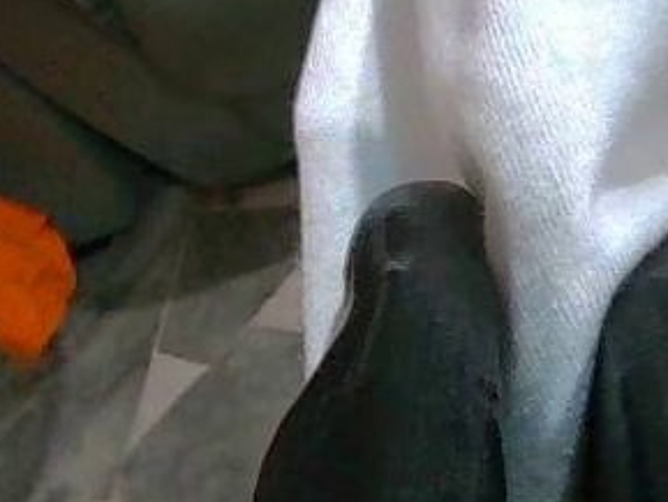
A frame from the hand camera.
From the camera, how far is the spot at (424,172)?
3.7 in
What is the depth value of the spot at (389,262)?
2.8 in
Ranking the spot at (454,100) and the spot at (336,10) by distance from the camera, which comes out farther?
the spot at (336,10)
